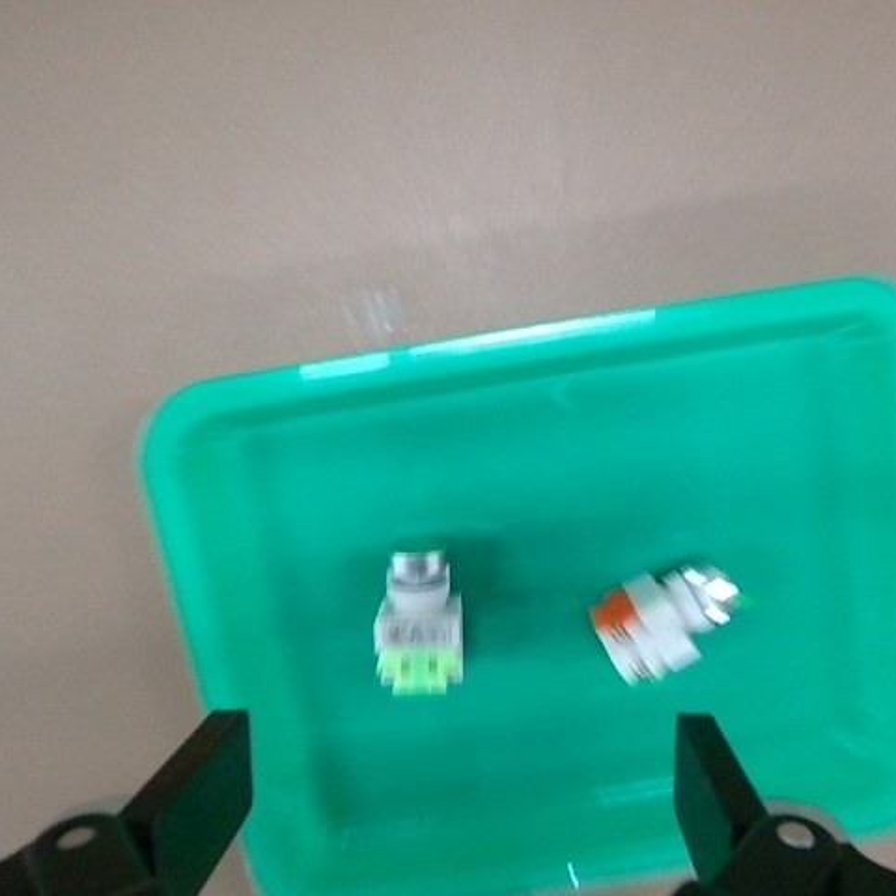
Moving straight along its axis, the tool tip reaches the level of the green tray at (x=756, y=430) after 6.9 in.
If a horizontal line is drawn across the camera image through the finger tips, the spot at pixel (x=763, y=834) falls below it.
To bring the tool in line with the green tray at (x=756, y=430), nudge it right.
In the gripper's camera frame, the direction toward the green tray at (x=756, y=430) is up.
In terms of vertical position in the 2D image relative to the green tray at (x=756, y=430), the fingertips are further down.
